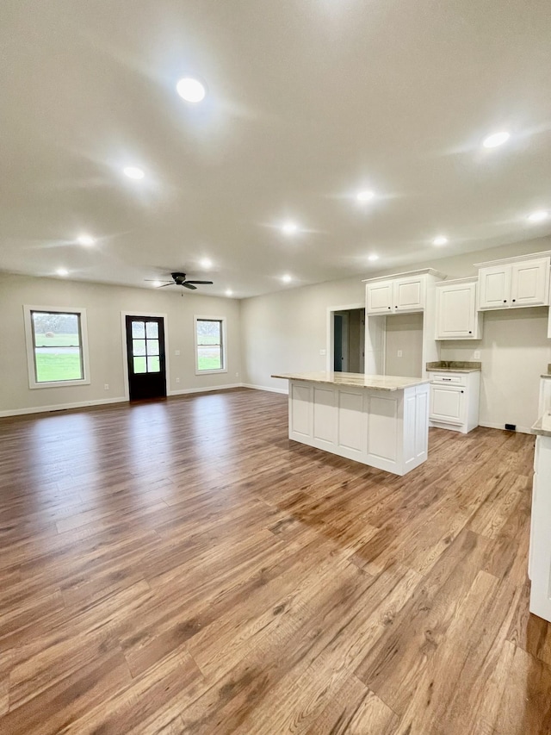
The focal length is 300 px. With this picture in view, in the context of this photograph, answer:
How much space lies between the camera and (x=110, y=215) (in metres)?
3.41

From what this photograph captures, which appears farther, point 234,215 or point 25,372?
point 25,372

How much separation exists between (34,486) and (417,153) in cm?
453

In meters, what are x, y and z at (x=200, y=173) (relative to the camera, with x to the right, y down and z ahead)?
(-0.63, -1.63, 2.56)

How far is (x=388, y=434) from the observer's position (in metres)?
3.18

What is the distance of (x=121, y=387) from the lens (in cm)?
743

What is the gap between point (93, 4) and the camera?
1.28m

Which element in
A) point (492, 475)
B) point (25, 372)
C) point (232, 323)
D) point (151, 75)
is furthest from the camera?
point (232, 323)

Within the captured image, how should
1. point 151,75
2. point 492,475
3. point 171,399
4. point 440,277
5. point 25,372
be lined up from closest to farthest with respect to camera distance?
point 151,75 → point 492,475 → point 440,277 → point 25,372 → point 171,399

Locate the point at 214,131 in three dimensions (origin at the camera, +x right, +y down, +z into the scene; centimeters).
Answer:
(-41, -158, 203)

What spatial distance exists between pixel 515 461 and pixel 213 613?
11.7ft

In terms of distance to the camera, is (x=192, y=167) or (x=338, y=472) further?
(x=338, y=472)

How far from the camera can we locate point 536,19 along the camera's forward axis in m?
1.36

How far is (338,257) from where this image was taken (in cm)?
510

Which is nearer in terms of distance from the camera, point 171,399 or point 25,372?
point 25,372

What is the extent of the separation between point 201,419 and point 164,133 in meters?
4.37

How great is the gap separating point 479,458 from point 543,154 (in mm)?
2962

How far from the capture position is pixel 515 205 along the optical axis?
319 cm

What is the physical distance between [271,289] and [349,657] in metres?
7.47

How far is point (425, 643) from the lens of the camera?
1.40 metres

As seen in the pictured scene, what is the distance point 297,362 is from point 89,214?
545cm

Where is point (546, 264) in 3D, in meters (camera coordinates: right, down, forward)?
(3.39, -1.28, 3.81)

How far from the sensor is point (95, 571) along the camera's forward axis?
189 centimetres
